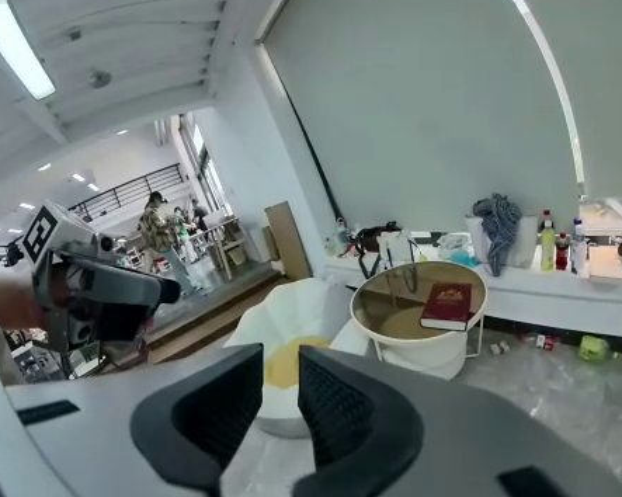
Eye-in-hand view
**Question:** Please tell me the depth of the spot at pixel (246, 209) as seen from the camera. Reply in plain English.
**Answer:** Measured from the camera, the spot at pixel (246, 209) is 3.17 metres away.

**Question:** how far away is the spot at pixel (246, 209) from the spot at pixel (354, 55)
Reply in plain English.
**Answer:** The spot at pixel (246, 209) lies at a distance from the spot at pixel (354, 55) of about 2.52 metres.

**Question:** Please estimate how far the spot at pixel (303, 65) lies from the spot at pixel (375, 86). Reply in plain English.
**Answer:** The 3D distance between the spot at pixel (303, 65) and the spot at pixel (375, 86) comes to 0.76 metres.

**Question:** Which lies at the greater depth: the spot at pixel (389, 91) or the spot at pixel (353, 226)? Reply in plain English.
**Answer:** Comparing the spot at pixel (389, 91) with the spot at pixel (353, 226), the object at greater depth is the spot at pixel (353, 226).

